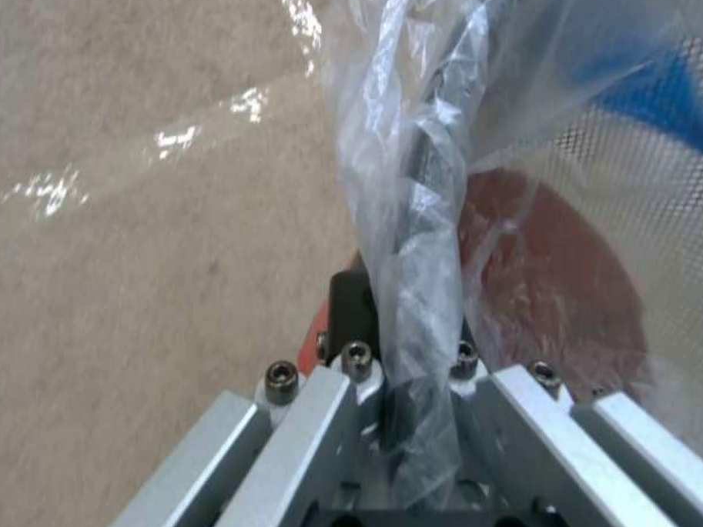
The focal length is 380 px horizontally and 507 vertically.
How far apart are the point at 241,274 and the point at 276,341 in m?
0.07

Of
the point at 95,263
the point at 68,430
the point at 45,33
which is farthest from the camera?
the point at 45,33

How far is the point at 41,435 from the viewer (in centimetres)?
34.0

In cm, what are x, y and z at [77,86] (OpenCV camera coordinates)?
(-32.3, -15.6, 43.9)

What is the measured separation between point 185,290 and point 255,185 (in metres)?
0.13

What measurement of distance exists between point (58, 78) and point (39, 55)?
31mm

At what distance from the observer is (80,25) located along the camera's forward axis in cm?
46.0

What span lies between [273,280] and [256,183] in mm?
98

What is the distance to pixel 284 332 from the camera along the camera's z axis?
0.43 metres

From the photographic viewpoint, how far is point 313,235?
0.47 metres

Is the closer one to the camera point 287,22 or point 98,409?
point 98,409

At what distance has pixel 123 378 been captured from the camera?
1.215 ft

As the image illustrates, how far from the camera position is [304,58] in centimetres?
53.9

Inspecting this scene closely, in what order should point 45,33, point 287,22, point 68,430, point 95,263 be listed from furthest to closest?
1. point 287,22
2. point 45,33
3. point 95,263
4. point 68,430

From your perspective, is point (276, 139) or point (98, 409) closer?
point (98, 409)

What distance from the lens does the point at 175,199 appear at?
434 millimetres

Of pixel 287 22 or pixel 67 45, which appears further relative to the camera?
pixel 287 22

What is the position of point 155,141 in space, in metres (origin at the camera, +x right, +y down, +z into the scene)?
(-0.233, -0.110, 0.448)

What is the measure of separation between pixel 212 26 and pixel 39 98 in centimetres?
21.3

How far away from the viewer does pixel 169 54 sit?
1.584ft

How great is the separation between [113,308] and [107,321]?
0.01 metres

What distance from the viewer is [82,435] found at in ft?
1.14

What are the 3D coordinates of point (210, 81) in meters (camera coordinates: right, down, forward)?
(-0.183, -0.178, 0.489)
